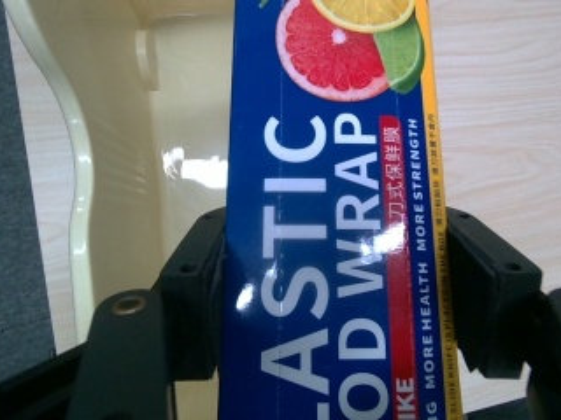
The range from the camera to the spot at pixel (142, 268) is 29 cm.
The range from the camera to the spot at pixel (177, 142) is 36 cm.
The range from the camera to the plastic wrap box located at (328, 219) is 9 cm.
